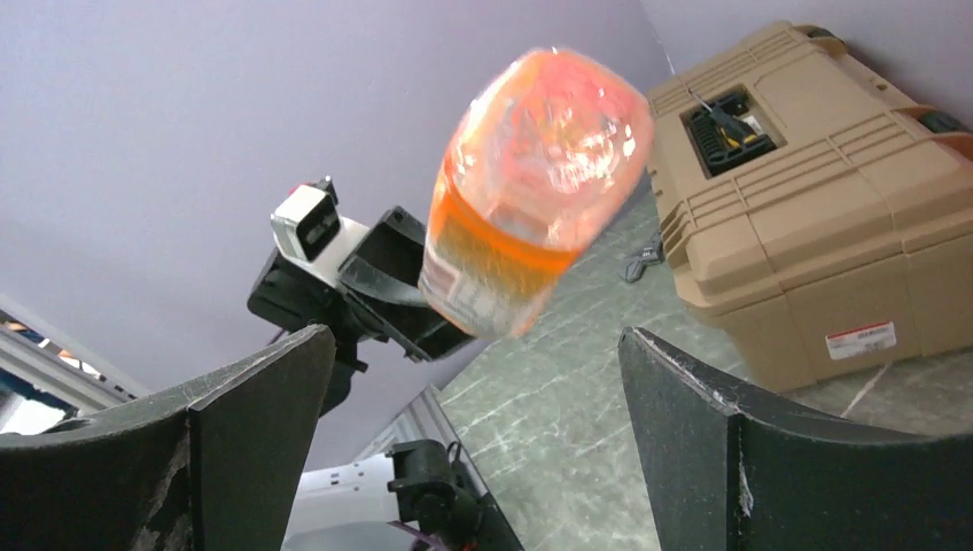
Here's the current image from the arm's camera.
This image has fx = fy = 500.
Q1. From the wrist camera view, how far is the bottle from the fingertips?
A1. ~7.7 cm

